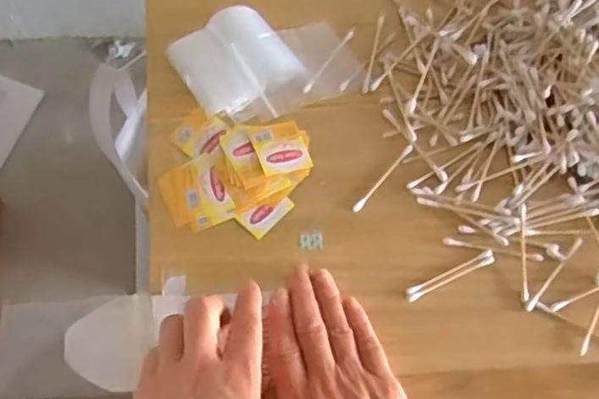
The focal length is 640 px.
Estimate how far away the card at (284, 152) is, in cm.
49.6
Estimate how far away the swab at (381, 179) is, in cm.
49.2
